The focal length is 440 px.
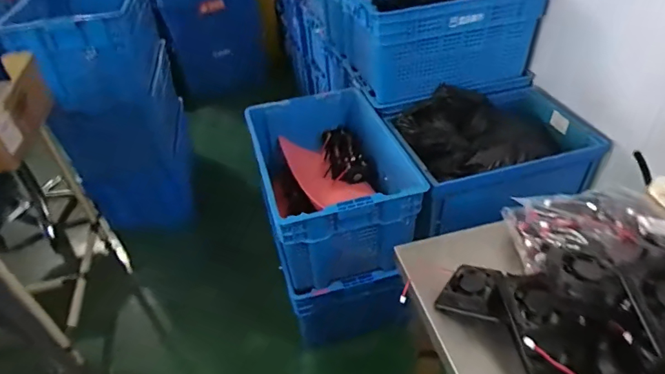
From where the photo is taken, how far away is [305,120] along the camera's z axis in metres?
1.503

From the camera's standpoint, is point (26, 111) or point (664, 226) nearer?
point (664, 226)

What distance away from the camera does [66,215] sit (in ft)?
7.528

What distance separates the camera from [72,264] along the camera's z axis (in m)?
1.959

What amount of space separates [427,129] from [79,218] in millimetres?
1867

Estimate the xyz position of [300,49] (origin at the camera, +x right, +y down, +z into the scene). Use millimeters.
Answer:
(-172, -737, 2366)

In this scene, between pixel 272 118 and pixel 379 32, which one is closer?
pixel 379 32

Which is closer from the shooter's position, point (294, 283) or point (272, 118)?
point (294, 283)

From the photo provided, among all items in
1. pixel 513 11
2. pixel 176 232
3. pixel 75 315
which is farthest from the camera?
pixel 176 232

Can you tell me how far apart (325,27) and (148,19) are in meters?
0.713

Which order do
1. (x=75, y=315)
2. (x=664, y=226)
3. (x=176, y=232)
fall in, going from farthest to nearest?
(x=176, y=232), (x=75, y=315), (x=664, y=226)

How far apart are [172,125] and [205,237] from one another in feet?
1.618

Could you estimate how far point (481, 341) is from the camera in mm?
596

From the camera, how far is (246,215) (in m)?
1.762

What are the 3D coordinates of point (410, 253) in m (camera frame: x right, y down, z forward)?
(0.128, 0.109, 0.723)

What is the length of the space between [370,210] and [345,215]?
72mm

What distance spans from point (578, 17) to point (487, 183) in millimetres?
720

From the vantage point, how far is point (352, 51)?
5.357 ft

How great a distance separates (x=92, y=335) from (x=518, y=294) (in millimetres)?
1625

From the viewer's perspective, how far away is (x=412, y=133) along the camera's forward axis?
1.347 metres

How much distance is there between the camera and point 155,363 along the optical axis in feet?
4.450

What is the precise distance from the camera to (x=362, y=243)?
1208 mm

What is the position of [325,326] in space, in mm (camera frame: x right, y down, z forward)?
(-21, 443, 1394)
